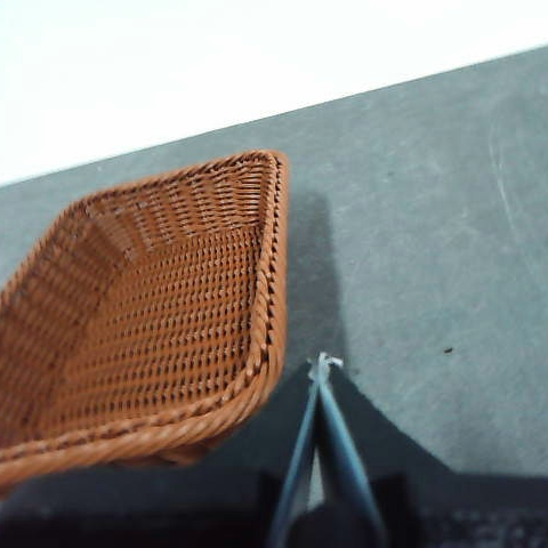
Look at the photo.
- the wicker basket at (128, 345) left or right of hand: left
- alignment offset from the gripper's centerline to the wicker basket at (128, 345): left: 13.0 centimetres and down: 9.8 centimetres
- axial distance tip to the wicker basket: 18.9 centimetres
